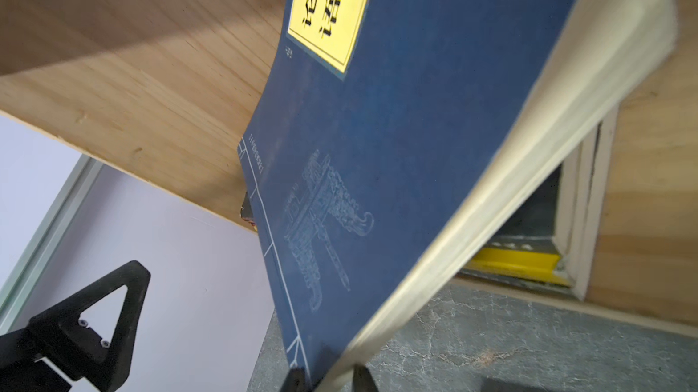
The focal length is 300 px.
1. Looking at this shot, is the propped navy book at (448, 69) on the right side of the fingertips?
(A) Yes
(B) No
(A)
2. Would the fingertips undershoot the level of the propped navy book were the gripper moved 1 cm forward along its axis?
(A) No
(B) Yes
(B)
